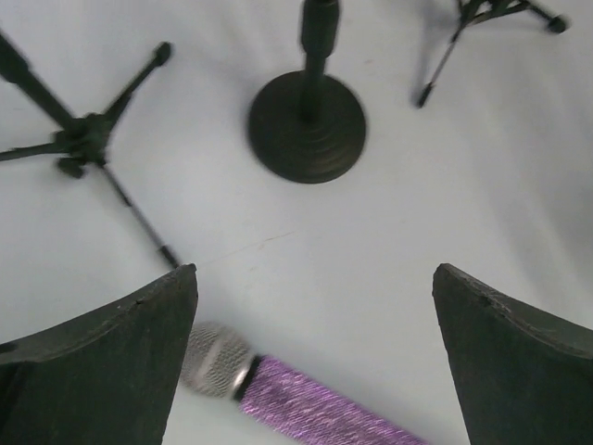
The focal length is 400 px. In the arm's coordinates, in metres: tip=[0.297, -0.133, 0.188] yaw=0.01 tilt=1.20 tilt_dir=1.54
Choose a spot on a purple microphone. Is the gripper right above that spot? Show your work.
Purple microphone: pixel (315, 416)
Where the gripper would land: (296, 319)
Gap right in the picture ≈ 0.011 m
Gap up in the picture ≈ -0.066 m
Picture right, in the arm's axes = (cos(yaw), sin(yaw)) = (cos(0.01), sin(0.01)) = (1.000, 0.010)
Picture up, in the arm's axes = (-sin(yaw), cos(yaw)) = (-0.010, 1.000)
Move = gap right × picture right + gap up × picture up = 0.011 × (1.000, 0.010) + (-0.066) × (-0.010, 1.000) = (0.012, -0.066) m
Goal = tip + move = (0.297, -0.133) + (0.012, -0.066) = (0.309, -0.199) m
Length of the move = √(0.012² + (-0.066)²) = 0.067 m
Lined up (within 0.02 m)? 0.067 ≥ 0.02, so no
